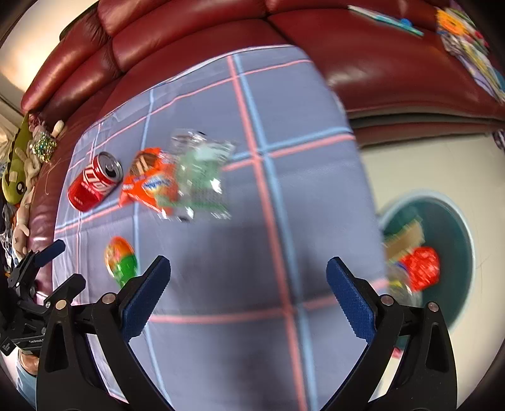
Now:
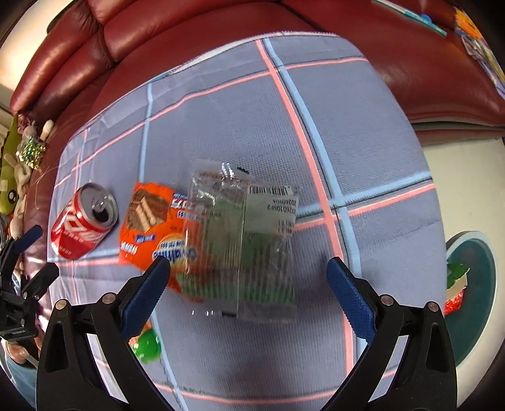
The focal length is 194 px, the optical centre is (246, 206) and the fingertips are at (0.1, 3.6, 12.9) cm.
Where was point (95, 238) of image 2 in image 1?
[104, 189]
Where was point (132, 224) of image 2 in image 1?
[133, 173]
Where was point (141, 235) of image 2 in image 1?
[137, 178]
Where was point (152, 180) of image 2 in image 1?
[148, 147]
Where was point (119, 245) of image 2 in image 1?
[121, 190]
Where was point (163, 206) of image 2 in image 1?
[153, 158]
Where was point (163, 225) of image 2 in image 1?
[152, 169]
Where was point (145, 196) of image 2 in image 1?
[143, 154]
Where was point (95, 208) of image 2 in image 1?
[107, 167]
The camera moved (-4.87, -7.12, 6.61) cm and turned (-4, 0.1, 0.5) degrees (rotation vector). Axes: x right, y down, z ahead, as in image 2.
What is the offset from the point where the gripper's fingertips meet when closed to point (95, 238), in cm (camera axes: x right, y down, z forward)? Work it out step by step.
Same point in image 1: (104, 189)
Lens distortion: too large to triangulate
Estimated depth ≈ 15.5 cm
Right of the camera ≈ -15.7 cm
Down from the camera ≈ 3.3 cm
Offset = (right, down, depth) − fingertips = (-15.7, 3.3, 15.5) − (0.1, 3.6, 12.9) = (-15.8, -0.3, 2.6) cm
Between the fingers? no
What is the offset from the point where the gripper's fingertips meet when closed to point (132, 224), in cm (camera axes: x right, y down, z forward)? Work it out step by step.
Same point in image 1: (133, 173)
Lens distortion: too large to triangulate
Estimated depth ≈ 14.5 cm
Right of the camera ≈ -9.7 cm
Down from the camera ≈ 1.6 cm
Offset = (right, down, depth) − fingertips = (-9.7, 1.6, 14.5) − (0.1, 3.6, 12.9) = (-9.8, -2.0, 1.6) cm
Between the fingers? no
